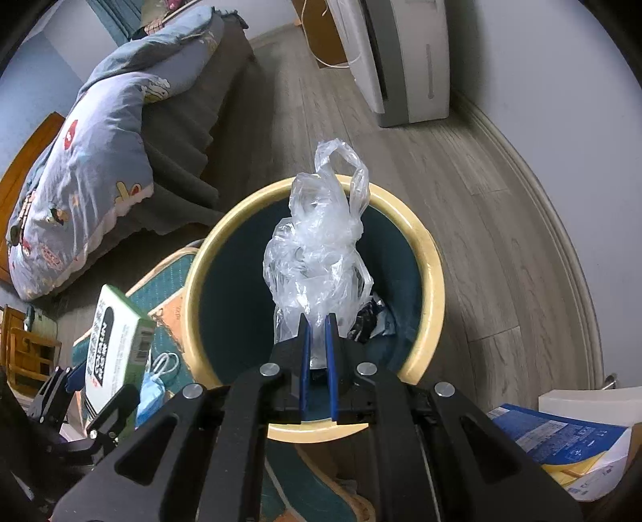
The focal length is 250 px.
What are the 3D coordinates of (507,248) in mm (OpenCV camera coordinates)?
(391, -31, 400)

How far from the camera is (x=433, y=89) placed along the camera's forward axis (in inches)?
19.40

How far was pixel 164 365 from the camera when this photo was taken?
25.3cm

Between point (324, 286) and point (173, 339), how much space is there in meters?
0.250

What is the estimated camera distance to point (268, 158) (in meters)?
0.714

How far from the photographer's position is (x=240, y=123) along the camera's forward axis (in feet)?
2.895

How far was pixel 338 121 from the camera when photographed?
698 mm

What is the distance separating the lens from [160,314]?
0.287 m

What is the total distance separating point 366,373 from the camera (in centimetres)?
7.2

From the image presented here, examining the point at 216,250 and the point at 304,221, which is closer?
the point at 304,221

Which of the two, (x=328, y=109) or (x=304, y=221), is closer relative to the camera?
(x=304, y=221)

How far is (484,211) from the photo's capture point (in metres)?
0.445

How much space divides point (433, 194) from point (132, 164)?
0.611 meters

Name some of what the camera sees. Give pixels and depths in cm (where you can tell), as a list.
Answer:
- yellow-rimmed bin (435, 281): 17.5 cm
- crumpled clear plastic bag (321, 249)
- bed (133, 121): 28.8 cm

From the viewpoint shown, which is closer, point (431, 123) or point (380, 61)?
point (380, 61)

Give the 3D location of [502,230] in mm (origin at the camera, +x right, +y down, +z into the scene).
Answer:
(394, -69, 416)

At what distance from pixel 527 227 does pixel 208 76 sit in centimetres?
113.5

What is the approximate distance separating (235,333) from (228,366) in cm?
5.6
